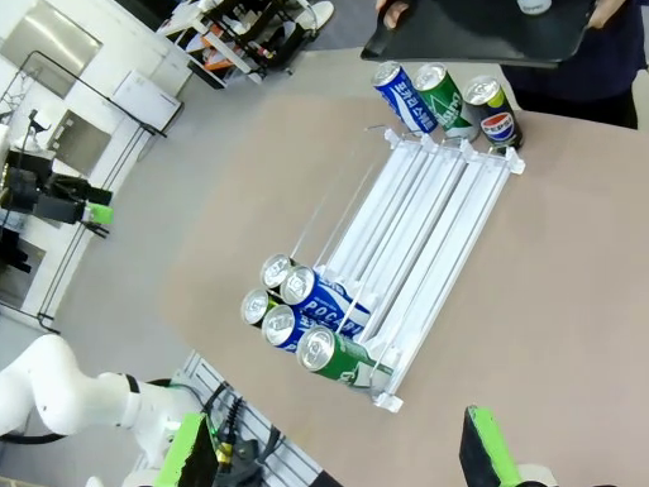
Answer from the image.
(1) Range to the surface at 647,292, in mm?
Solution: 421 millimeters
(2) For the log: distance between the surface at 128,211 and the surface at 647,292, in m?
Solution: 3.940 meters
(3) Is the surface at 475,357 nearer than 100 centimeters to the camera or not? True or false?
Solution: True
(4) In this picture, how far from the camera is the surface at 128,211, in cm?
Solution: 376.2 centimeters
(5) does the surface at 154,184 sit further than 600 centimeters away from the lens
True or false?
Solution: False
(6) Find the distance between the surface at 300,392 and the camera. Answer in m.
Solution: 0.659 meters
